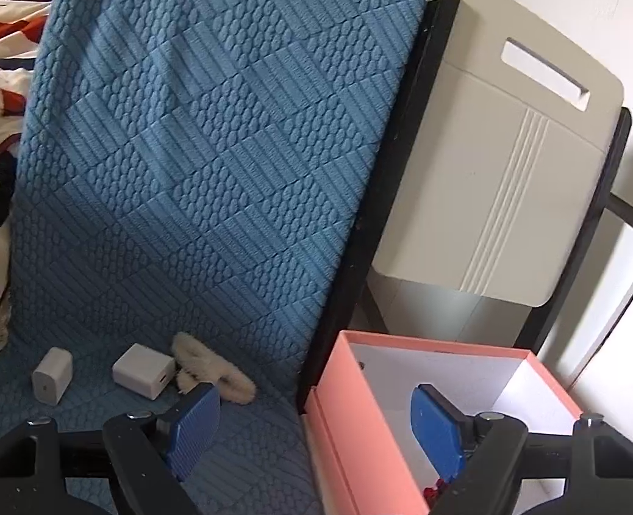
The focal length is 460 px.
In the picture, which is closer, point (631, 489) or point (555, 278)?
point (631, 489)

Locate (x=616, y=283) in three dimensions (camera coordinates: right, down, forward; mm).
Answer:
(466, 33, 598)

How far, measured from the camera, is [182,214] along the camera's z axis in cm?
44.5

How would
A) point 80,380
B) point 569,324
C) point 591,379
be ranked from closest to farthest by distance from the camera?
point 80,380, point 591,379, point 569,324

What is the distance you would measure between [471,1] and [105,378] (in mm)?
564

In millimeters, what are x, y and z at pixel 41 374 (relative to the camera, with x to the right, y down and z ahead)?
(-272, 111, 381)

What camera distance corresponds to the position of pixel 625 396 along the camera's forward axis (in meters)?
0.536

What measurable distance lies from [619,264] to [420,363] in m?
0.372

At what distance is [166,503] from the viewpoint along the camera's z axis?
0.208 ft

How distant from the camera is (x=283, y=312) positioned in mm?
509

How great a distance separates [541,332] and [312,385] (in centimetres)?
33.5

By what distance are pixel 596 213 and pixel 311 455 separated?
1.566 feet

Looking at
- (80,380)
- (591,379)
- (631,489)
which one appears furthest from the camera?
(591,379)

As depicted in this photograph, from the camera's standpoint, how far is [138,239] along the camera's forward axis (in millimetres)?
449

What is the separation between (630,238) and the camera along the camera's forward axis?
1.928 feet

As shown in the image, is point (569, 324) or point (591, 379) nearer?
point (591, 379)

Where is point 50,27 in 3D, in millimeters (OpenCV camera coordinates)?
(-248, -221, 336)

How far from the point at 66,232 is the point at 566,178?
22.95 inches

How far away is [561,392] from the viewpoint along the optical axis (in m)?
0.504

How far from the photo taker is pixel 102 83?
1.235 ft

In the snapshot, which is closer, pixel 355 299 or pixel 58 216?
pixel 58 216

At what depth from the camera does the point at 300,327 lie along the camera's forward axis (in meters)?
0.513

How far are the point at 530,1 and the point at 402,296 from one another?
89.8 centimetres
